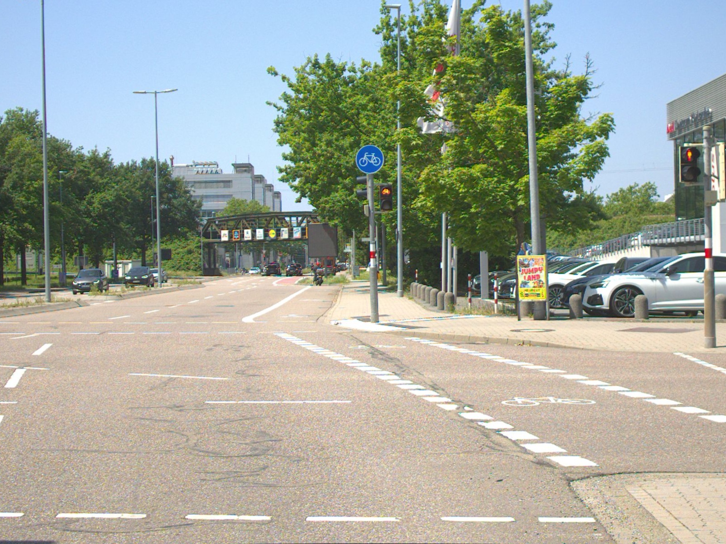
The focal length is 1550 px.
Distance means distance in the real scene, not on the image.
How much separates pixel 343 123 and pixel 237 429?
53844 millimetres

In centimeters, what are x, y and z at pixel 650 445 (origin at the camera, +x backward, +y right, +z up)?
(-1172, 217, -130)

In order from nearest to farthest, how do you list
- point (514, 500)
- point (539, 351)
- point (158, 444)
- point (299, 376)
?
point (514, 500), point (158, 444), point (299, 376), point (539, 351)

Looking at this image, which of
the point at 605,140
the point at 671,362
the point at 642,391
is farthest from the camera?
the point at 605,140

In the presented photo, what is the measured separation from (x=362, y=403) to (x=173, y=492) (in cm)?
533

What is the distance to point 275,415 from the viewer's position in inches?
548

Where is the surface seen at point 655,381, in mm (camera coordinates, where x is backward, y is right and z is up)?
(-16924, 3189, -1191)

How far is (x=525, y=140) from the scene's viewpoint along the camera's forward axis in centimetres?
3246

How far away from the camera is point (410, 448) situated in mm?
11584

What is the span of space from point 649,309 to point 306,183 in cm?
4035

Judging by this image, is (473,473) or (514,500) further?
(473,473)

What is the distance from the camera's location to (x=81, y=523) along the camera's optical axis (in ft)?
28.0

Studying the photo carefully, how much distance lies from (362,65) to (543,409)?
52.7 meters

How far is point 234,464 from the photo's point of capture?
1076 cm

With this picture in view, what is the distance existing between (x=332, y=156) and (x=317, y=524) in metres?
58.6

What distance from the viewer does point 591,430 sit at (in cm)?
1270

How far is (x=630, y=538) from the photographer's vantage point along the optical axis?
809cm

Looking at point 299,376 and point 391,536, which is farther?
point 299,376

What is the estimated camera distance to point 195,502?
359 inches

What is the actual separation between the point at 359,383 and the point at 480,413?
3.14 metres

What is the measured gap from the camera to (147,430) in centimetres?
1267

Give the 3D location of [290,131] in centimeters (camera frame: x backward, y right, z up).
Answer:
(-7903, -370, 711)

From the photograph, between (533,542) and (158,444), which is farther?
(158,444)
